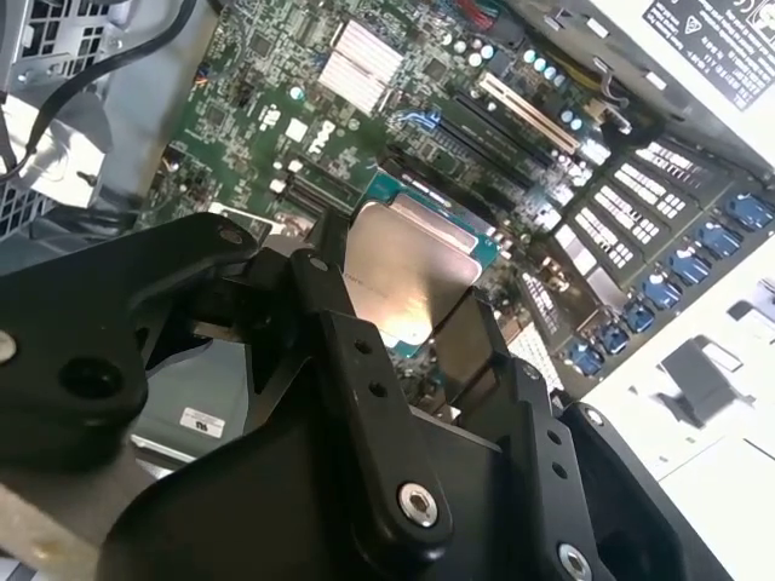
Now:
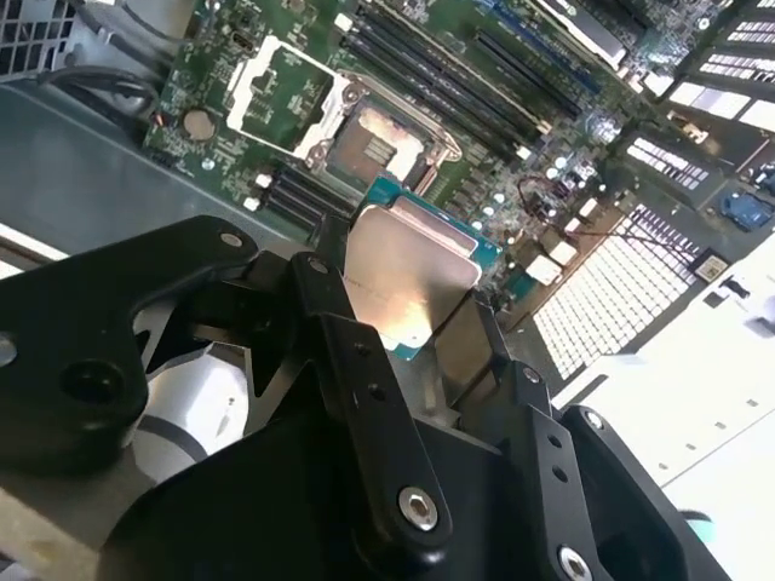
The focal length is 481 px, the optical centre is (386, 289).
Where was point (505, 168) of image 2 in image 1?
hidden
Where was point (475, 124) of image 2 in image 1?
hidden
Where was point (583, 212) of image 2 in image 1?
hidden
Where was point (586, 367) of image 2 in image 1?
hidden
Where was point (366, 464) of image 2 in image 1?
on the gripper
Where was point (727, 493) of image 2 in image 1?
hidden
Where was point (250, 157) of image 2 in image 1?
hidden
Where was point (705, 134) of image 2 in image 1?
[568, 282]
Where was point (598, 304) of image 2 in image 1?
hidden
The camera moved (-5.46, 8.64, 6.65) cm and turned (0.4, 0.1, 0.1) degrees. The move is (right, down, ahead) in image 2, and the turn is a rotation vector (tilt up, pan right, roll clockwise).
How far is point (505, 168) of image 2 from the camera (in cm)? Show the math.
Match in image 1: hidden, so can't triangulate
Estimated depth ≈ 34.8 cm
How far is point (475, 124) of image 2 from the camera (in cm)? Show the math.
Match in image 1: hidden, so can't triangulate
Estimated depth ≈ 33.0 cm
